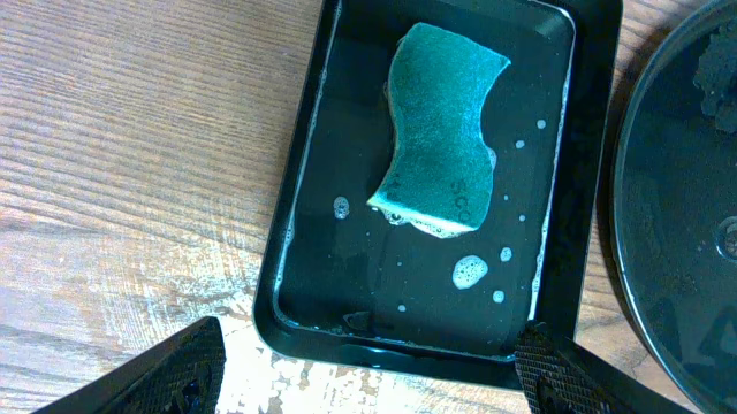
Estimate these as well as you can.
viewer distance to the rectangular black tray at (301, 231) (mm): 233
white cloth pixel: not in the image
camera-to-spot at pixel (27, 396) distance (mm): 208
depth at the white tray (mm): not in view
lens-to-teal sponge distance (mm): 223
